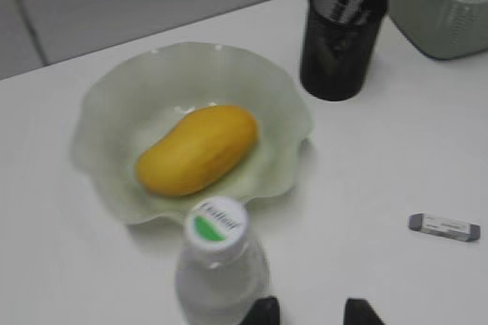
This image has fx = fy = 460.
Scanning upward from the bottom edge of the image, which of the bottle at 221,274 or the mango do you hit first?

the bottle

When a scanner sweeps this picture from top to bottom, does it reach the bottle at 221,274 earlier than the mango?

no

